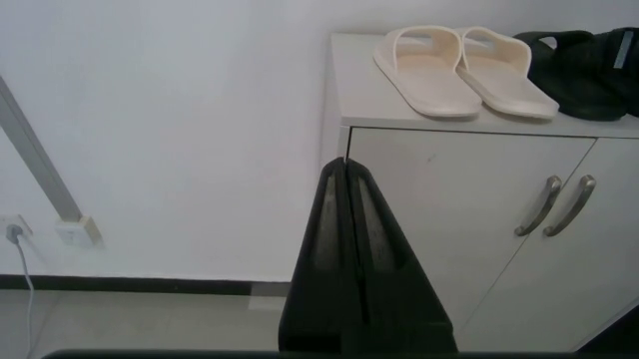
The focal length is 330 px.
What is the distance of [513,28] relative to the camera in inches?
19.64

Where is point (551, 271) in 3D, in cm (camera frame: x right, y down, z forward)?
(30.3, 11.5, 41.1)

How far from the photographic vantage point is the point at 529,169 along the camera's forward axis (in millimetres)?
309

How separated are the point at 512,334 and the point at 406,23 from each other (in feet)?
1.699

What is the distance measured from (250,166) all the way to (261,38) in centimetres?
22.4

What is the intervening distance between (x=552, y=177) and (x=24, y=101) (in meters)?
0.746

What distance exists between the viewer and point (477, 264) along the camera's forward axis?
0.399 meters

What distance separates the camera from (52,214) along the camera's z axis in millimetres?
656

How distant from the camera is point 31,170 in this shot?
0.574 metres

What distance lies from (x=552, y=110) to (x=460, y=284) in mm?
248

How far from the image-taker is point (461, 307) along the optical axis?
0.459m

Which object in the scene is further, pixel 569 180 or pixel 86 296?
pixel 86 296

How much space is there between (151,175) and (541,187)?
0.613 m

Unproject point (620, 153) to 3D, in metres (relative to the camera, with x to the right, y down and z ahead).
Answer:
(0.284, -0.028, 0.297)

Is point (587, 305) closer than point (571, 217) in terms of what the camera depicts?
No

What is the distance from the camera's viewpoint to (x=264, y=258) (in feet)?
2.500

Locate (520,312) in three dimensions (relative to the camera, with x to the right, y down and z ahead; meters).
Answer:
(0.301, 0.192, 0.470)

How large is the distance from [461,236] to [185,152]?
474 millimetres

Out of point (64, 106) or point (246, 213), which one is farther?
point (246, 213)

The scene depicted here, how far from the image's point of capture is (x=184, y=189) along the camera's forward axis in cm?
63.3

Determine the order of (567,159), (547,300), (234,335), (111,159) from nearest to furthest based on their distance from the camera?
(567,159) → (547,300) → (111,159) → (234,335)

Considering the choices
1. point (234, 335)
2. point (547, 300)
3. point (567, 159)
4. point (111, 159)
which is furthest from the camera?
point (234, 335)

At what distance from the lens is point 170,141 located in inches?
22.39
